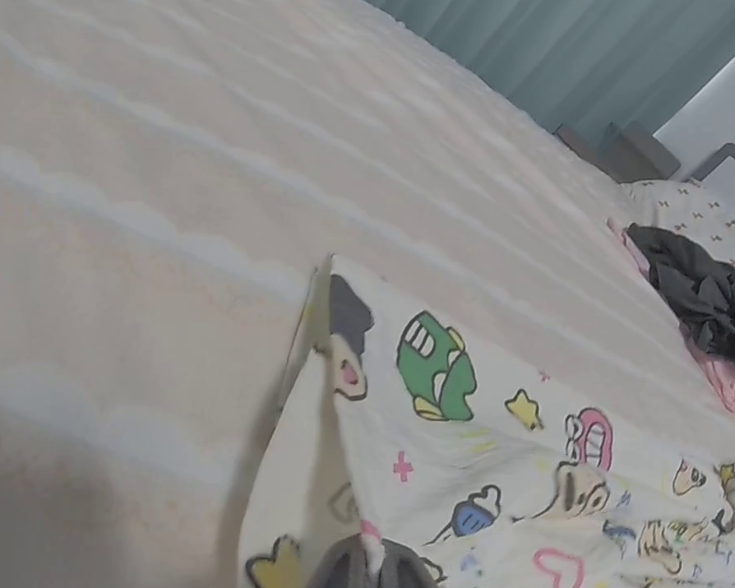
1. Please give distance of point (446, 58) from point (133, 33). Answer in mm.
939 mm
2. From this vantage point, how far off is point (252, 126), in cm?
24 cm
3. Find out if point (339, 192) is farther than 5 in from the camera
yes
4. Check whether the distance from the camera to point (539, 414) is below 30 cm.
yes
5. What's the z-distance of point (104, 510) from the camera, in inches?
3 in
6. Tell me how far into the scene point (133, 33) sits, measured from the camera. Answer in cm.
24 cm
